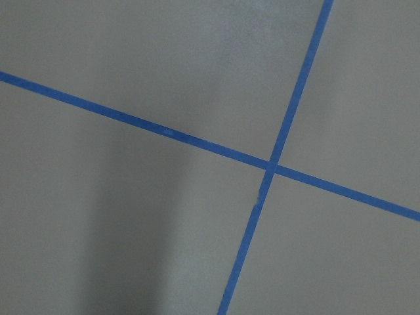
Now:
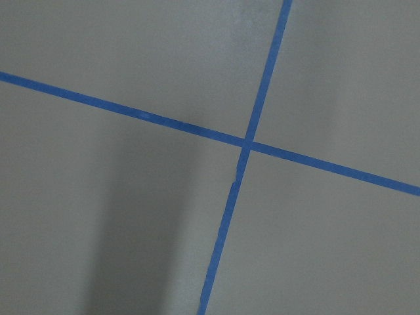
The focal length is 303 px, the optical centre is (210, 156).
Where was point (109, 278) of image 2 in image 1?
[125, 295]
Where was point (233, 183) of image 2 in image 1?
[254, 206]
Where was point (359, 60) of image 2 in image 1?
[390, 87]
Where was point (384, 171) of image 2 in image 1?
[406, 201]
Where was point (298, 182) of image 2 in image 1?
[320, 208]
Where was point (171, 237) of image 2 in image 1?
[189, 257]
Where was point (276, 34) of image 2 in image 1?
[308, 55]
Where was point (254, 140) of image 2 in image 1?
[278, 163]
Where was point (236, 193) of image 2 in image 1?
[257, 216]
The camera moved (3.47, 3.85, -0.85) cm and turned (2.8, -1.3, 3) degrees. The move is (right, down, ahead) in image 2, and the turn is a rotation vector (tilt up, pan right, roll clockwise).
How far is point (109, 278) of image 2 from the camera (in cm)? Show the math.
In image 1: (125, 295)
Lens distortion: small
Without the rotation = (125, 295) rotated by (-2.8, 1.3, -3) degrees = (138, 317)
Parallax in y = 317 − 278 = 39 px
Pixels from centre = 317 − 156 = 161 px
Depth = (focal length × move down − pixels from centre × move ahead) / parallax = (303 × 3.85 − 161 × (-0.85)) / 39 = (1166.55 − (-136.85)) / 39 = 1303.4 / 39 = 33.4 cm
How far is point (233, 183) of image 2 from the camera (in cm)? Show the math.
In image 1: (254, 206)
Lens distortion: small
Without the rotation = (254, 206) rotated by (-2.8, 1.3, -3) degrees = (264, 219)
Parallax in y = 219 − 183 = 36 px
Pixels from centre = 219 − 156 = 63 px
Depth = (focal length × move down − pixels from centre × move ahead) / parallax = (303 × 3.85 − 63 × (-0.85)) / 36 = (1166.55 − (-53.55)) / 36 = 1220.1 / 36 = 33.9 cm
